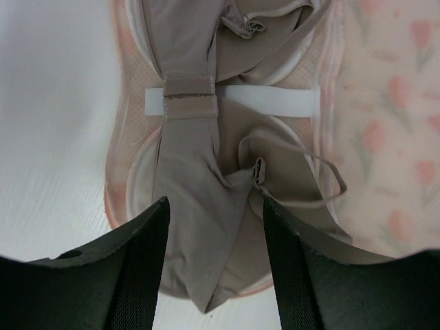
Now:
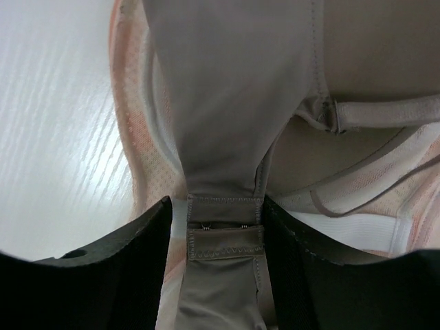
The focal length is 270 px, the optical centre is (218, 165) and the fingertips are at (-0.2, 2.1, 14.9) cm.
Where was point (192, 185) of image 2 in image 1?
[165, 69]
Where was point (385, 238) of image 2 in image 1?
[304, 104]
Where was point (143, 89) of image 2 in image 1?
[128, 4]
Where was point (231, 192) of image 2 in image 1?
[191, 71]
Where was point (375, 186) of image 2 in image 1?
[287, 65]
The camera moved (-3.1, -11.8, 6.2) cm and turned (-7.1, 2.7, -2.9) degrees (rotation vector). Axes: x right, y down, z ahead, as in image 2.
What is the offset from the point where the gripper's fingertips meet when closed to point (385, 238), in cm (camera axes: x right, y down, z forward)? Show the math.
Same point in image 1: (304, 104)
Lens distortion: small
Corrected for the turn = (304, 104) rotated by (7.1, -2.7, 2.9) degrees = (297, 73)
Parallax in y = 73 - 238 = -165 px
Pixels from centre = 73 - 165 = -92 px
Depth = (focal length · move down - pixels from centre · move ahead) / parallax = (270 · (-11.8) - (-92) · 6.2) / (-165) = (-3186 - (-570.4)) / (-165) = -2615.6 / (-165) = 15.9 cm
Right of the camera ≈ 10.0 cm
Down from the camera ≈ 4.4 cm
Offset = (right, down, depth) - fingertips = (10.0, 4.4, 15.9) - (-0.2, 2.1, 14.9) = (10.2, 2.3, 1.0) cm
Between the fingers? no
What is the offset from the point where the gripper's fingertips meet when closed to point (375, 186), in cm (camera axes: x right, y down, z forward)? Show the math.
Same point in image 1: (287, 65)
Lens distortion: small
Corrected for the turn = (287, 65) rotated by (7.1, -2.7, 2.9) degrees = (283, 30)
Parallax in y = 30 - 186 = -156 px
Pixels from centre = 30 - 165 = -135 px
Depth = (focal length · move down - pixels from centre · move ahead) / parallax = (270 · (-11.8) - (-135) · 6.2) / (-156) = (-3186 - (-837)) / (-156) = -2349 / (-156) = 15.1 cm
Right of the camera = (x - centre x) · depth / focal length = (375 - 218) · 15.1 / 270 = 8.8 cm
Down from the camera = (y - centre y) · depth / focal length = (186 - 165) · 15.1 / 270 = 1.2 cm
Offset = (right, down, depth) - fingertips = (8.8, 1.2, 15.1) - (-0.2, 2.1, 14.9) = (9.0, -0.9, 0.2) cm
Between the fingers? no
